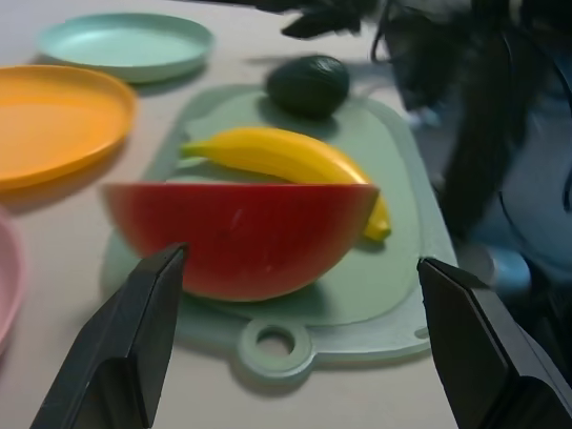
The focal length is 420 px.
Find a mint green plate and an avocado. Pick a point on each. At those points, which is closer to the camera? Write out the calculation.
Mint green plate: pixel (137, 47), depth ≈ 51.5 cm
Avocado: pixel (310, 86), depth ≈ 37.5 cm
Comparison: 37.5 < 51.5
Closer to the camera: avocado
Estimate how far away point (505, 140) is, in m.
1.225
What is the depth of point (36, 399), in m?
0.187
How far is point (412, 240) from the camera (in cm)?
27.1
